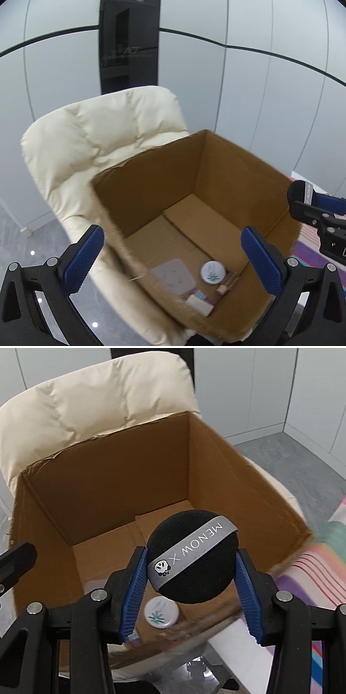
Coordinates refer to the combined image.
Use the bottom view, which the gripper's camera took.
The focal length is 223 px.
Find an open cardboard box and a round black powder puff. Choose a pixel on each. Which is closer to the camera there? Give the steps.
Open cardboard box: pixel (115, 492), depth ≈ 38.5 cm
Round black powder puff: pixel (198, 582), depth ≈ 10.4 cm
Depths: 10.4 < 38.5
Closer to the camera: round black powder puff
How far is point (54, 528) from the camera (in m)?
0.35
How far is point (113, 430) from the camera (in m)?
0.50
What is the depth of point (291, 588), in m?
0.31
